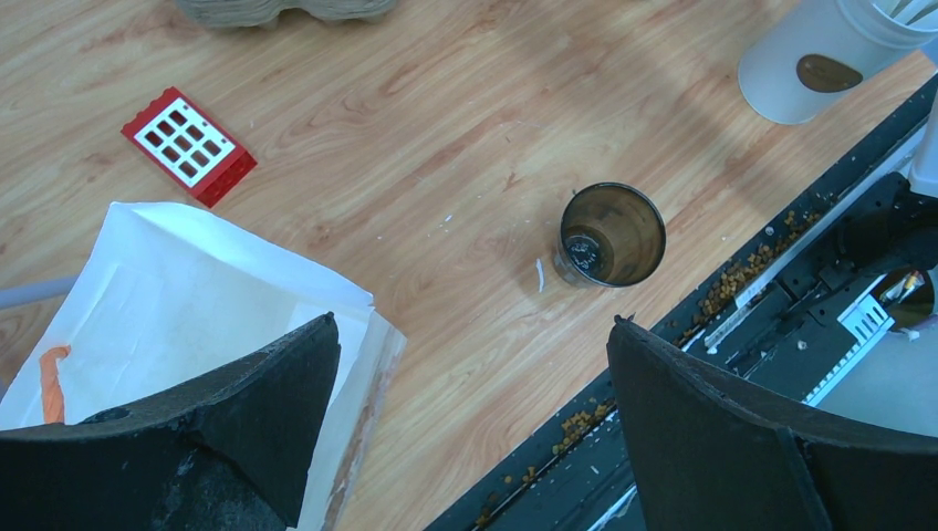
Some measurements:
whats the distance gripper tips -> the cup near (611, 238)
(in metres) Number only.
0.34
